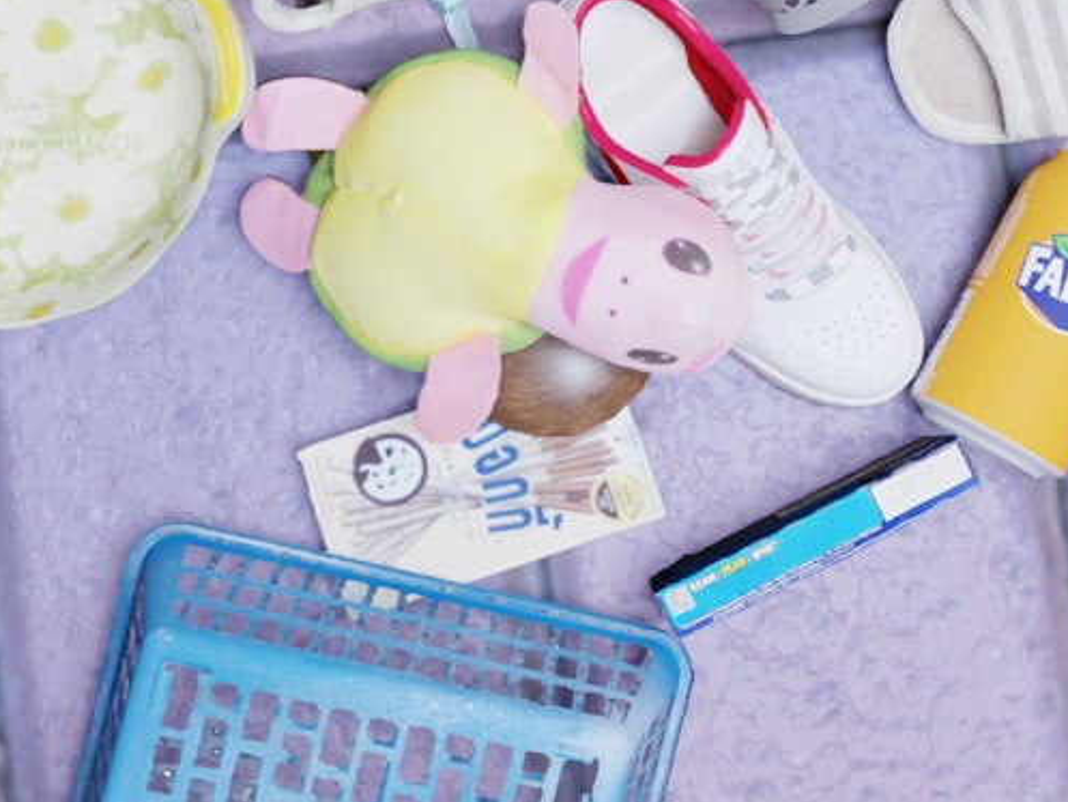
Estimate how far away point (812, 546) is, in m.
0.87
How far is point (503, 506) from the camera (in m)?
0.89
